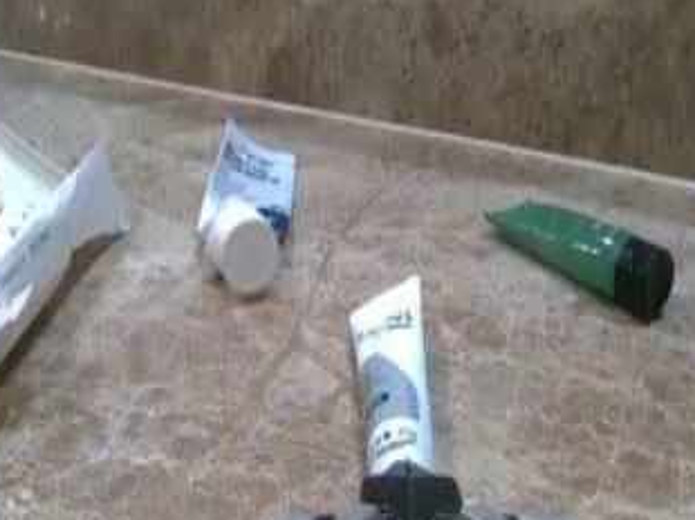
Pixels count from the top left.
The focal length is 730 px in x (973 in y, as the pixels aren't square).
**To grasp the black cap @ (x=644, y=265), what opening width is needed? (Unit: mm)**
26 mm

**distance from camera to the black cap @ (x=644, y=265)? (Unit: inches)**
13.1 in

